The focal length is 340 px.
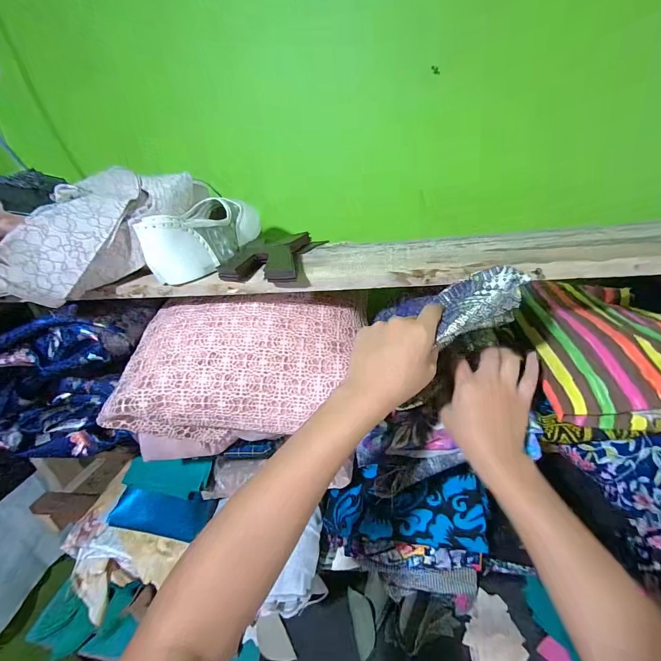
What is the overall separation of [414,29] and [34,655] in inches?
62.28

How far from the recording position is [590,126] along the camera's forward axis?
0.609 metres

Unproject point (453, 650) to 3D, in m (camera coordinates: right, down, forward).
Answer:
(0.221, 0.574, 0.603)

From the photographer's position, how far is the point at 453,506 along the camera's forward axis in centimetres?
45.2

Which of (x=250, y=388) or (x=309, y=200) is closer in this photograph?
(x=250, y=388)

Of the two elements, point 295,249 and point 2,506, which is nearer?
point 295,249

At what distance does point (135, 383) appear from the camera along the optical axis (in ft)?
1.272

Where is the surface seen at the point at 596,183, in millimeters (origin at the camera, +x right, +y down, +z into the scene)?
(486, -269, 616)

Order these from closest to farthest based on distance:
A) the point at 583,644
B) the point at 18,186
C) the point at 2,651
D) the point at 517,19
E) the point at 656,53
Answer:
the point at 583,644 < the point at 18,186 < the point at 656,53 < the point at 517,19 < the point at 2,651

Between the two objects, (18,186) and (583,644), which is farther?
(18,186)

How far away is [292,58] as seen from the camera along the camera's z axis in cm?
68.6

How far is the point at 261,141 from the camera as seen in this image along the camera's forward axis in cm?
70.3

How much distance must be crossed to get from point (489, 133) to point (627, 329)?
0.538 metres

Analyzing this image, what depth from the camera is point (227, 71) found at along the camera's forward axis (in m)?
0.631

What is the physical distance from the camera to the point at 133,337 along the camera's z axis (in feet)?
1.497

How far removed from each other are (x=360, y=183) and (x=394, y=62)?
249 millimetres

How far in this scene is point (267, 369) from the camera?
0.387 meters

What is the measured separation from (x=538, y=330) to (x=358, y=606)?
646 mm

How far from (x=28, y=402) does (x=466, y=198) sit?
2.927 ft

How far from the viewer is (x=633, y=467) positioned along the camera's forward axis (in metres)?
0.341

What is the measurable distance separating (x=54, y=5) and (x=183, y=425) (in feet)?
2.927

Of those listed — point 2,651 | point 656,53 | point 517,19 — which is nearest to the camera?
point 656,53

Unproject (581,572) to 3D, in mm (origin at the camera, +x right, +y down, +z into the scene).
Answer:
(180, 173, 241)
